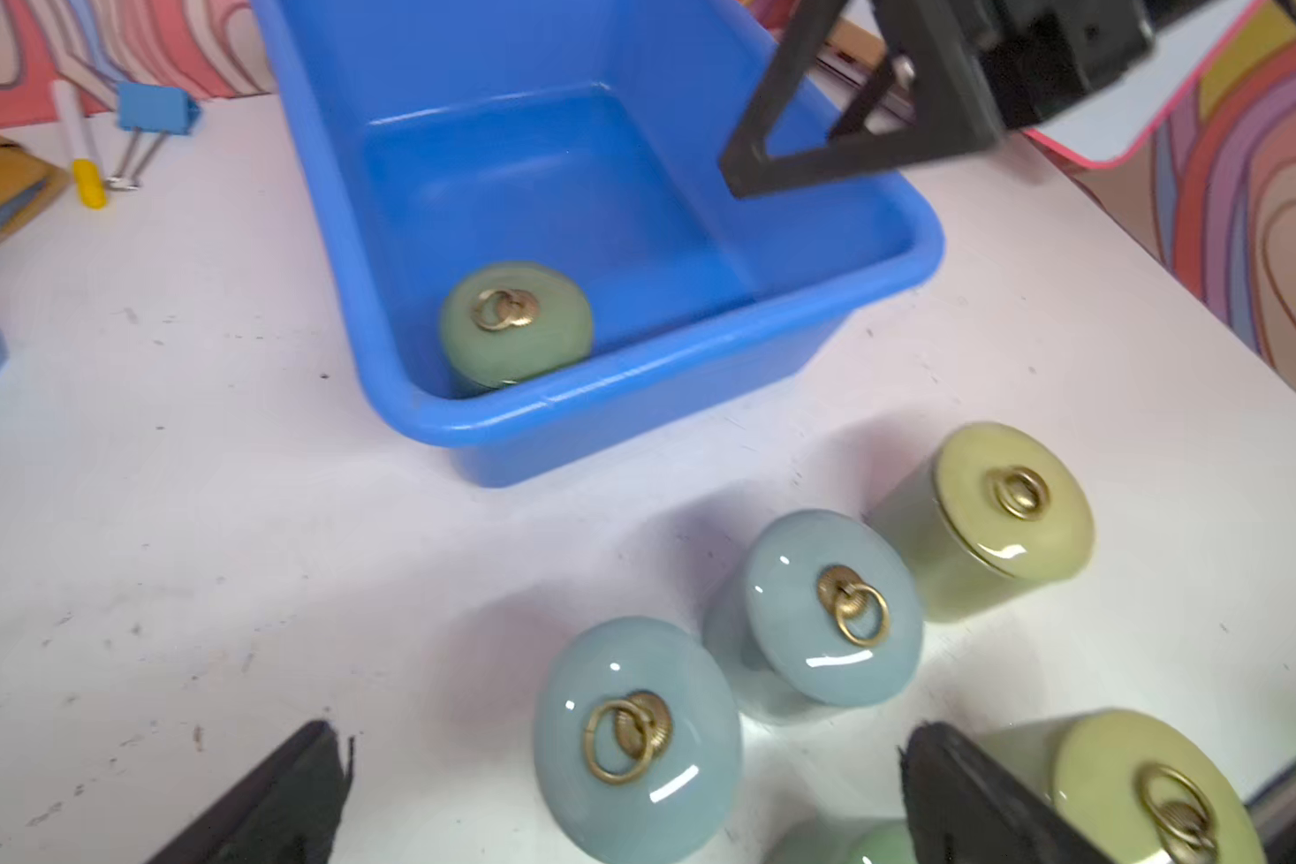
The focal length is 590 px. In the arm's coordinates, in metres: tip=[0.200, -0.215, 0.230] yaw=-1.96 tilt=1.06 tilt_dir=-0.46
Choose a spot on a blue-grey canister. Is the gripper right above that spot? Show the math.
Blue-grey canister: at (637, 744)
Where the gripper would land: (572, 802)
Error right in the picture ≈ 0.021 m
Error up in the picture ≈ 0.016 m
Picture right, in the arm's axes = (cos(yaw), sin(yaw)) = (cos(-1.96), sin(-1.96)) = (-0.379, -0.925)
Picture up, in the arm's axes = (-sin(yaw), cos(yaw)) = (0.925, -0.379)
Move = error right × picture right + error up × picture up = 0.021 × (-0.379, -0.925) + 0.016 × (0.925, -0.379) = (0.007, -0.025) m
Goal = tip + move = (0.200, -0.215) + (0.007, -0.025) = (0.207, -0.240) m
Distance to move = √(0.007² + (-0.025)²) = 0.026 m
Lined up (within 0.02 m)? 0.026 ≥ 0.02, so no
